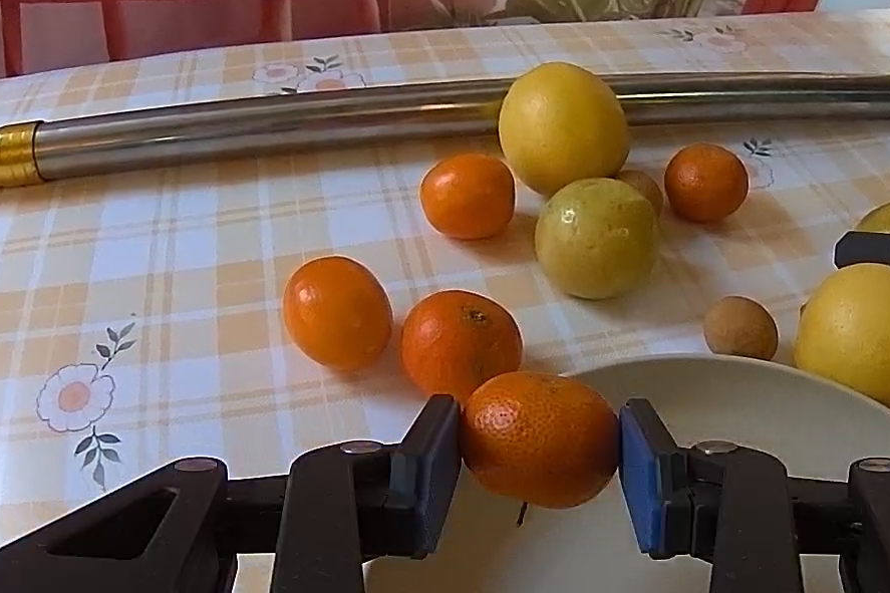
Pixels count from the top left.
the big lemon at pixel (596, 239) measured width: 4.6 cm.
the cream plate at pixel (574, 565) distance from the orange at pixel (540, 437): 8.7 cm.
